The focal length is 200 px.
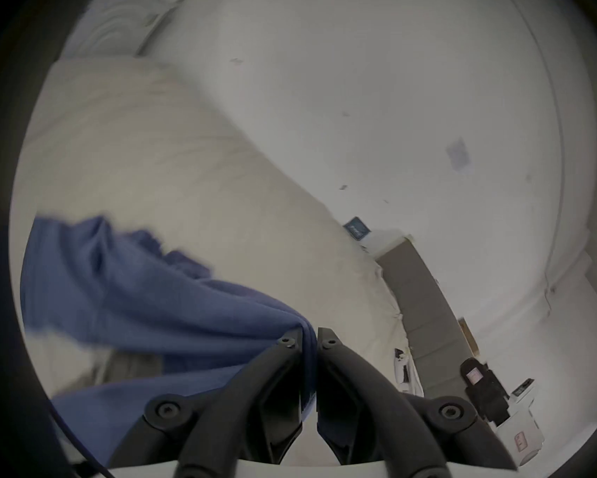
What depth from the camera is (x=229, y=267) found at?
0.390 meters

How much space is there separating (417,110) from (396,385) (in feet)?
4.522

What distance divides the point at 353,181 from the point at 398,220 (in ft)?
1.527

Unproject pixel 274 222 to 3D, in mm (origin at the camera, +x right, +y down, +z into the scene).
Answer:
(-76, -52, 632)

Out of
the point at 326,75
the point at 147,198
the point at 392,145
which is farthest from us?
the point at 392,145

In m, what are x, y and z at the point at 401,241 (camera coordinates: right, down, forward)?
(0.745, 0.014, 1.312)

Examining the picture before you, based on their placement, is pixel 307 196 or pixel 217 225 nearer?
pixel 217 225

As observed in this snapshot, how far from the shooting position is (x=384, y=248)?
140.7 centimetres

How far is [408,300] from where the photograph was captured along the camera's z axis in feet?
3.192

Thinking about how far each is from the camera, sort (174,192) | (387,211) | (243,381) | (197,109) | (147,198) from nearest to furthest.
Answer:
1. (243,381)
2. (147,198)
3. (174,192)
4. (197,109)
5. (387,211)

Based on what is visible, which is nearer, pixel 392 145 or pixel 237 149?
pixel 237 149

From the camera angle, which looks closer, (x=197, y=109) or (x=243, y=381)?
(x=243, y=381)

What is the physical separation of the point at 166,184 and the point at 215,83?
863 mm

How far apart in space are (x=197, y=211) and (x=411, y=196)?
1.274m

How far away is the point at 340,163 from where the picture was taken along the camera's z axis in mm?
1082

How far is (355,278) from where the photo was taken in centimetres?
85.8

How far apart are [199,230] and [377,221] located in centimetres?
119.8

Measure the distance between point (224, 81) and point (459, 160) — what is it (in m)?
1.540

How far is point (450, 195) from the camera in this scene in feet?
3.768

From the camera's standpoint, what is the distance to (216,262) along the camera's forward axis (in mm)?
369

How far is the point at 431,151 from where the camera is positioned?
38.90 inches

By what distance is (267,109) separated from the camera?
91.1 centimetres

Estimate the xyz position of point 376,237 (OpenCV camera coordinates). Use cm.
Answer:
(57.0, -1.6, 138.4)
